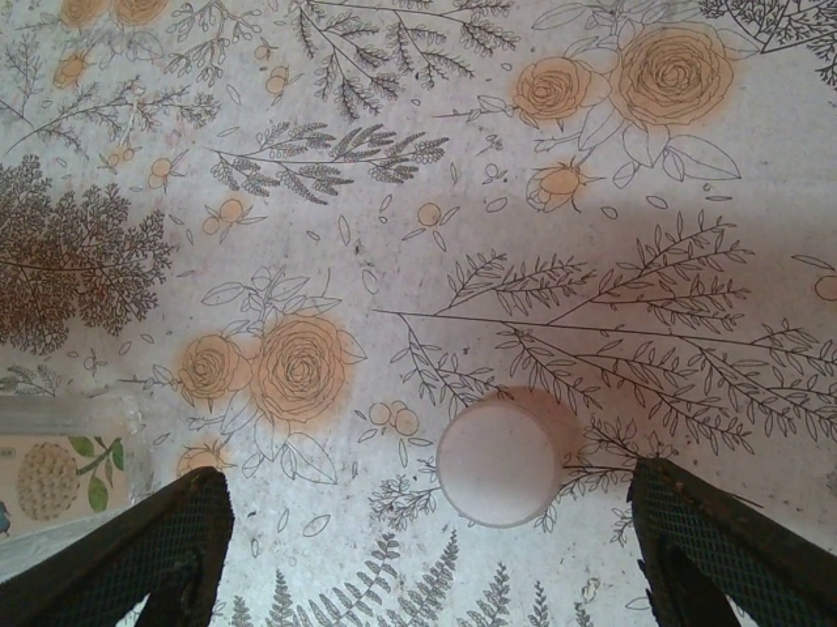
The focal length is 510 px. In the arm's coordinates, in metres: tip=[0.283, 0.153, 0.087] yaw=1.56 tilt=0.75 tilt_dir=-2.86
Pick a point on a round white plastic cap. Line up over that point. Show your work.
Round white plastic cap: at (500, 457)
Spot straight below the gripper: (485, 469)
Error right in the image ≈ 0.005 m
Error up in the image ≈ 0.004 m
Image right, in the arm's axes = (cos(yaw), sin(yaw)) = (cos(1.56), sin(1.56)) = (0.011, 1.000)
Image up, in the arm's axes = (-sin(yaw), cos(yaw)) = (-1.000, 0.011)
Move = error right × image right + error up × image up = 0.005 × (0.011, 1.000) + 0.004 × (-1.000, 0.011) = (-0.004, 0.005) m
New position = tip + move = (0.283, 0.153) + (-0.004, 0.005) = (0.279, 0.158) m
Length of the move = √((-0.004)² + 0.005²) = 0.006 m
Lined up before the move (within 0.02 m)? 0.006 < 0.02, so yes
